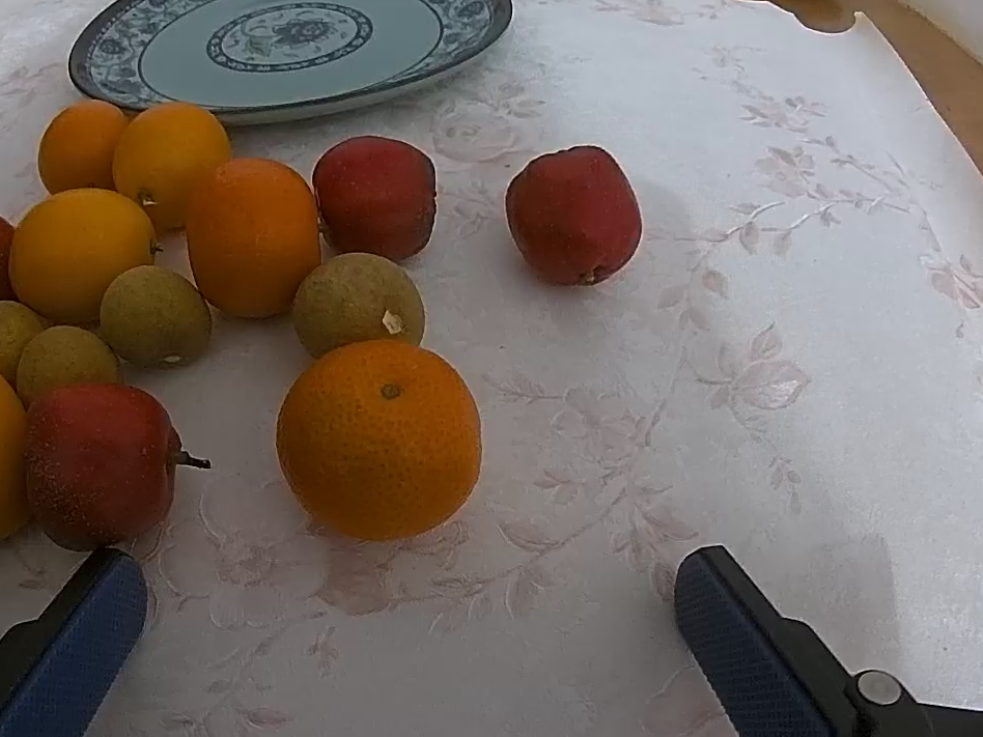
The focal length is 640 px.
I need to know whether the orange @ (380, 426) is too wide for fingers that open to 0.02 m. Is it? Return JSON.
=> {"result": true}
If the blue-patterned plate @ (328, 24) stays put, does the orange @ (380, 426) need a nudge closer to the camera or farther from the camera to meet it? Return JSON.
=> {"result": "farther"}
From the orange @ (380, 426), is the blue-patterned plate @ (328, 24) down or up in the frame? Return JSON.
=> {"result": "up"}
